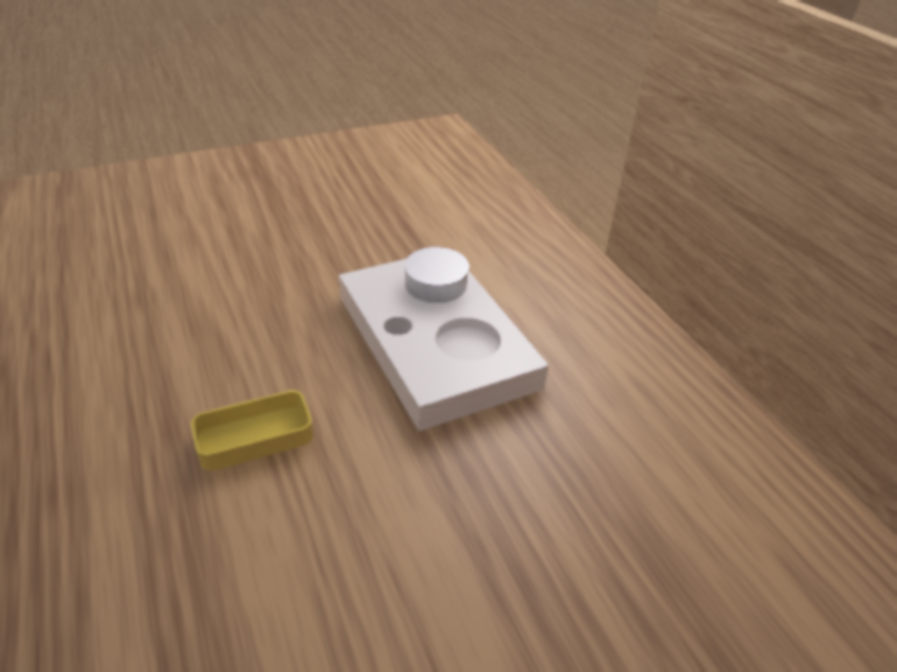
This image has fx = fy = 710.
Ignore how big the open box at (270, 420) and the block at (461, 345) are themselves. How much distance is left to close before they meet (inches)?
2.7
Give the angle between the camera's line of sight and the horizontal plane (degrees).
41
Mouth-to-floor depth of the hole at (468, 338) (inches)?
0.4
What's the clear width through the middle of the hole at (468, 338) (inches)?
2.1
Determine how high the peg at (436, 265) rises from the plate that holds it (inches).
0.8
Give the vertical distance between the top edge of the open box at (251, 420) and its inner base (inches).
0.6
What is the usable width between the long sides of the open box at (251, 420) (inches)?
1.5
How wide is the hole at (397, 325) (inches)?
0.9
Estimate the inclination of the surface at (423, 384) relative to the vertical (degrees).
90
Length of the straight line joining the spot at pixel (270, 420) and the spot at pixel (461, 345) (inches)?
6.2
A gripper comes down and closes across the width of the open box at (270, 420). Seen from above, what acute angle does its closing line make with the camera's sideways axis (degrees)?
66
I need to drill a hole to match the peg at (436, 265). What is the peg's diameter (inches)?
2.1
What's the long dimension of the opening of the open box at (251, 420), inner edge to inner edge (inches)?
3.0
